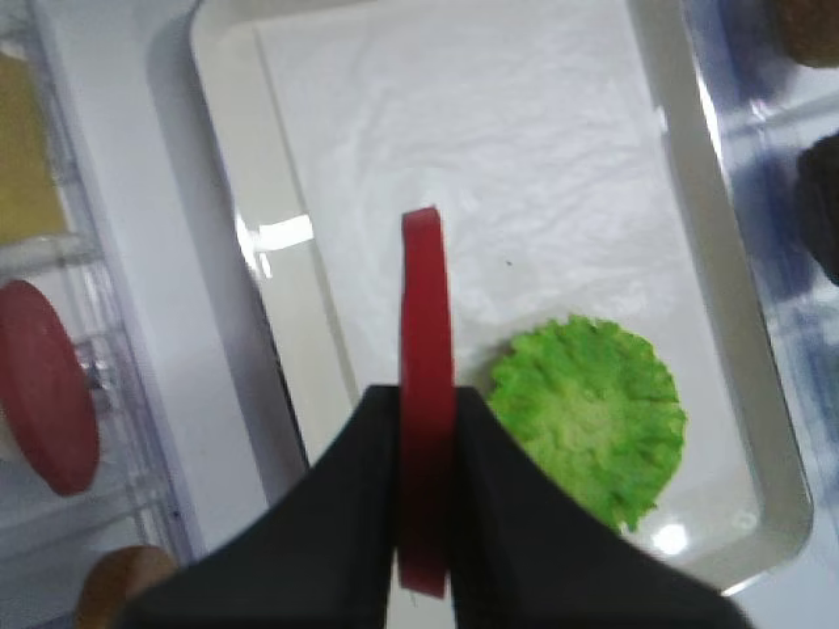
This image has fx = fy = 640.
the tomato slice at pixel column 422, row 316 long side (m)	0.070
